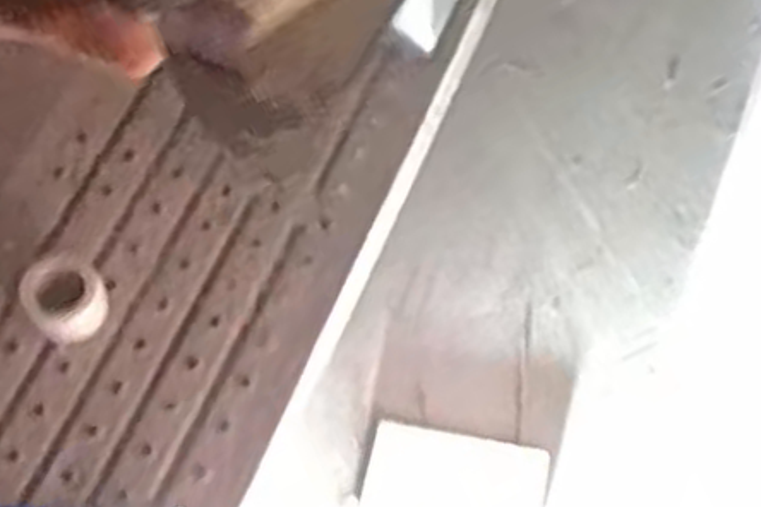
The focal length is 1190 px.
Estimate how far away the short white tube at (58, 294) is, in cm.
122.8
